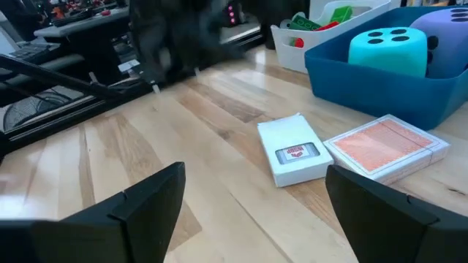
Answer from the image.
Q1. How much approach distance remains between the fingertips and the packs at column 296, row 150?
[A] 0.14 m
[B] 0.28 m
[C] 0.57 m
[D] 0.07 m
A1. A

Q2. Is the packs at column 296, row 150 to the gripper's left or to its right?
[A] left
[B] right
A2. B

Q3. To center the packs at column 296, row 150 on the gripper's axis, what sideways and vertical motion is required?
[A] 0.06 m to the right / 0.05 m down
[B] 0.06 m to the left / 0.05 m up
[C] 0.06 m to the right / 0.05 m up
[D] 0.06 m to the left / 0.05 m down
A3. A

